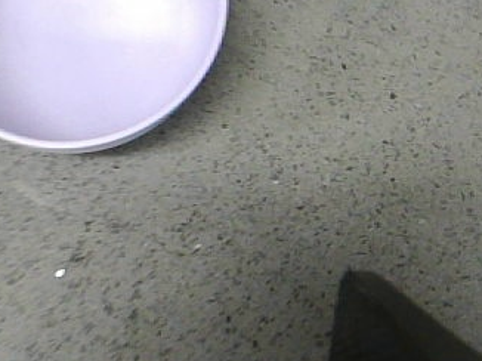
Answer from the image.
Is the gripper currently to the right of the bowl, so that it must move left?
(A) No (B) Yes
B

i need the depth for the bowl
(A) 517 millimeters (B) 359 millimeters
B

